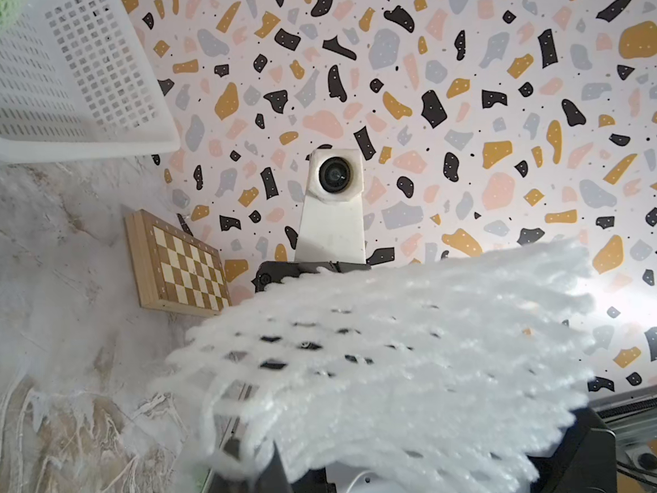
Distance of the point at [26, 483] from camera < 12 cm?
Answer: no
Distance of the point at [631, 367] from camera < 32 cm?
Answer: no
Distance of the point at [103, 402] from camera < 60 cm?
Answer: yes
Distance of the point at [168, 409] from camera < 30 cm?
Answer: no
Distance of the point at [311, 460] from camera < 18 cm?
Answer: yes
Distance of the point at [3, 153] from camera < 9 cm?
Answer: no
